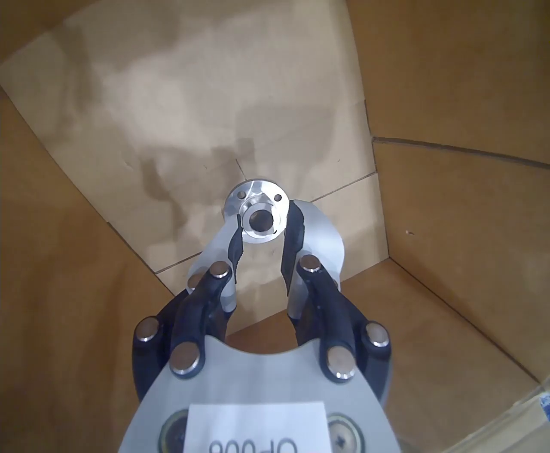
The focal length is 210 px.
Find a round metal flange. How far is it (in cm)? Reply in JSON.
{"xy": [260, 202], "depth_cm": 12.1}
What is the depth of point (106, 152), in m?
0.135
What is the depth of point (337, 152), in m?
0.169
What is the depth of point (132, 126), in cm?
13.2
